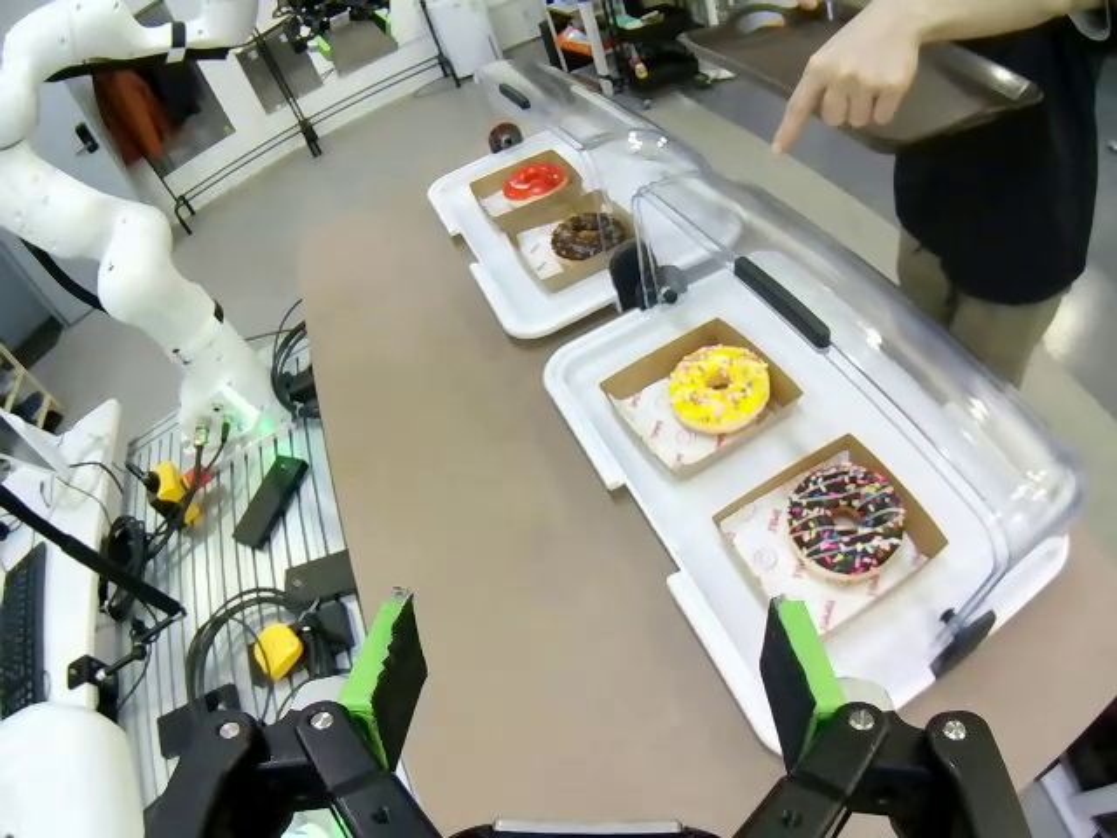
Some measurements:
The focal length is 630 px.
With the camera turned upside down around its lens axis, which side of the yellow sprinkled donut at pixel (x=719, y=384) would the red-glazed donut at pixel (x=536, y=178) be on, right or left? right
Spin the picture half a turn in its own plane. Which side of the yellow sprinkled donut at pixel (x=719, y=384) is the red-glazed donut at pixel (x=536, y=178) on then, right or left? right
